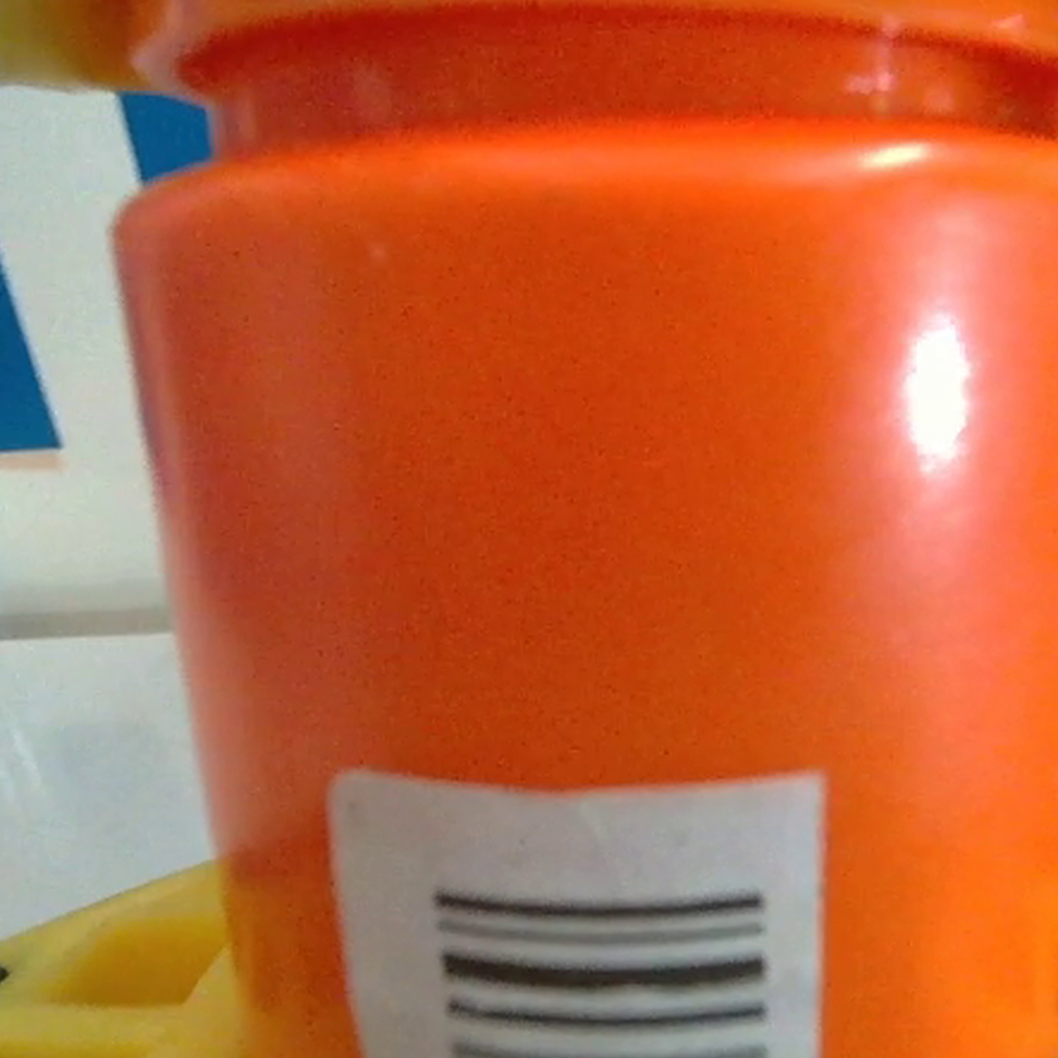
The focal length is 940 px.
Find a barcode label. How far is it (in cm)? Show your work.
Pixel: (579, 935)
Endpoints: (345, 931), (820, 931)
Apparent size = 820 - 345 = 475 px
Physical size: about 2.5 cm
Depth = focal length * physical size / apparent size = 940 * 2.5 / 475 = 4.9 cm
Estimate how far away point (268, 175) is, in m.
0.043
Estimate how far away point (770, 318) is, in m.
0.042
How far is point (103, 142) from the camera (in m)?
0.614
